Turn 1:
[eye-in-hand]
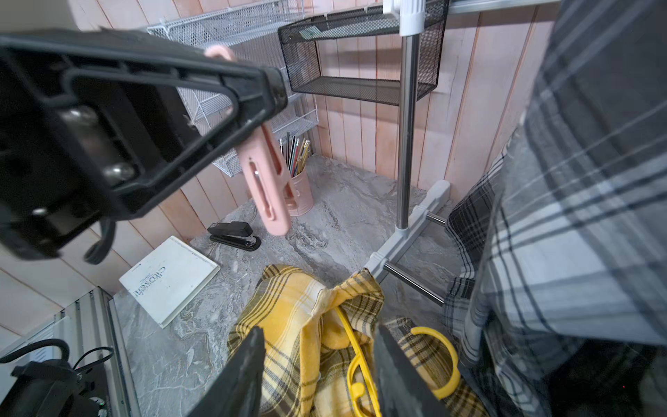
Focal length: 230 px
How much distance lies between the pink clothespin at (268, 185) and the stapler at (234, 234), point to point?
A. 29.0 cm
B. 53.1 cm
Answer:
B
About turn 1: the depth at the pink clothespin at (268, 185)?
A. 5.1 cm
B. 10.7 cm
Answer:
B
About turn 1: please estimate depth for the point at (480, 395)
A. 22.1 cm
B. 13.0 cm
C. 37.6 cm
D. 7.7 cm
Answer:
A
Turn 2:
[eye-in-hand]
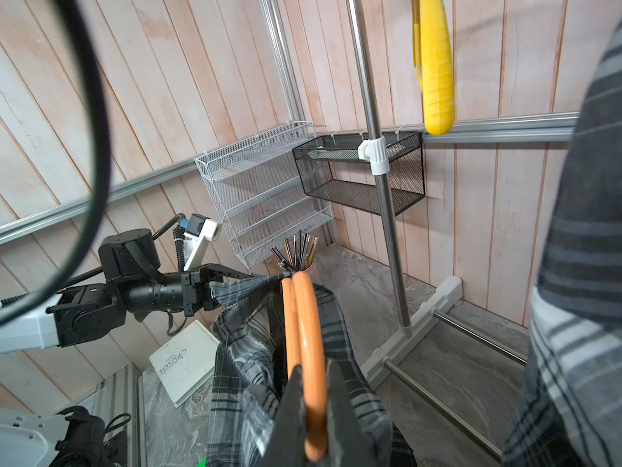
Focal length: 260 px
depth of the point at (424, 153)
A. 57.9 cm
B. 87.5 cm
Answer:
A
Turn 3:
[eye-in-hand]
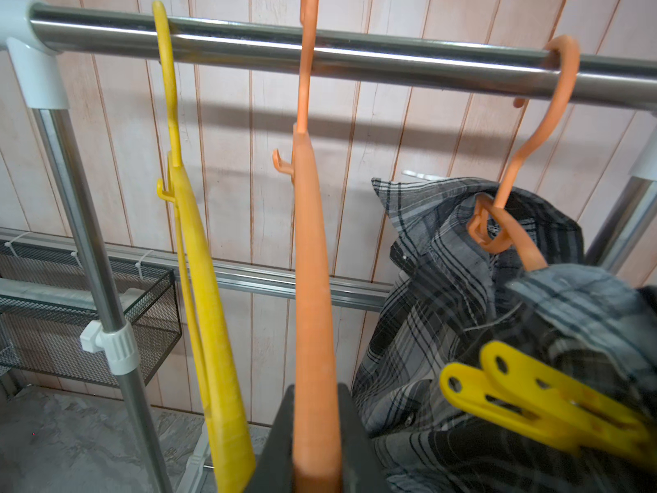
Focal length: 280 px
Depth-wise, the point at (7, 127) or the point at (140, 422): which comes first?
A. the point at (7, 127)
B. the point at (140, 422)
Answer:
B
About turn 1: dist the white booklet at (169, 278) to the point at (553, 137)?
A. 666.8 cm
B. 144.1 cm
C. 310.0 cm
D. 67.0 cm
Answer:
D
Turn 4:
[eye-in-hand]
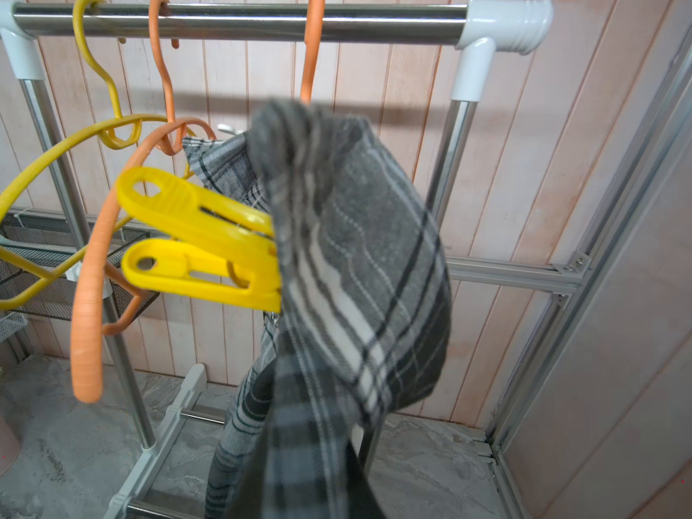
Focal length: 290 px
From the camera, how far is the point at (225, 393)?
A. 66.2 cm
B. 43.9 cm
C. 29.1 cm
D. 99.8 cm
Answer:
A
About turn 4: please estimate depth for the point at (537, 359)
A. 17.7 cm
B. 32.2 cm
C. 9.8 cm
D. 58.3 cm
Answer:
D
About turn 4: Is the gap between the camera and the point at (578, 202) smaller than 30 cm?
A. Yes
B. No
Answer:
B
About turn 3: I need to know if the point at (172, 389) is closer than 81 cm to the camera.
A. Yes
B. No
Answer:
A
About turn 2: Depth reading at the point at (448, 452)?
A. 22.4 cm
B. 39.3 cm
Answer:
B
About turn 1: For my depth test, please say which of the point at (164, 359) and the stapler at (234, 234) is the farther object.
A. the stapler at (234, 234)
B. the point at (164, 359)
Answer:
A
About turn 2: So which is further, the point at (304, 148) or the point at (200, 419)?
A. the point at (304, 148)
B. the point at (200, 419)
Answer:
A
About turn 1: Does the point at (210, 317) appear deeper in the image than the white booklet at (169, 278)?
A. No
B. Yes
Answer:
A
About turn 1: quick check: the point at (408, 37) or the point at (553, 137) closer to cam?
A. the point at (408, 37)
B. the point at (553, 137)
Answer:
B
